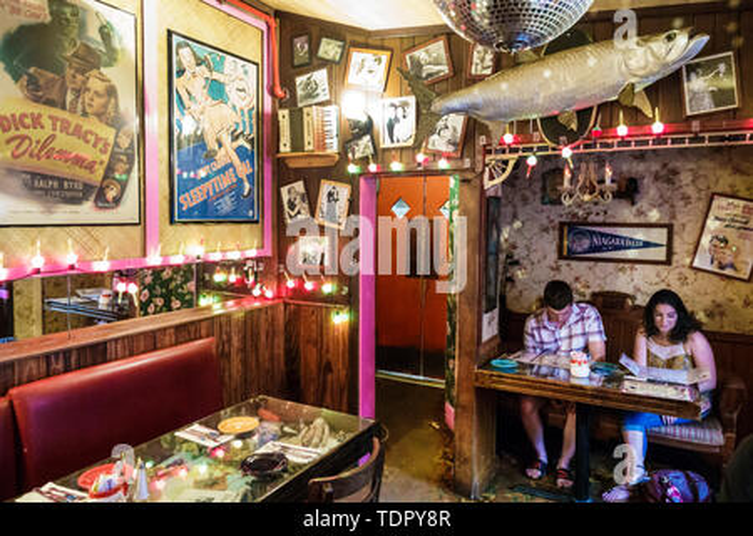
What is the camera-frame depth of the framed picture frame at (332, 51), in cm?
412.9
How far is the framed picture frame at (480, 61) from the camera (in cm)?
351.7
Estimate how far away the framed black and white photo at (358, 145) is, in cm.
403.9
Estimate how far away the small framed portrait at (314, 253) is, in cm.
438.3
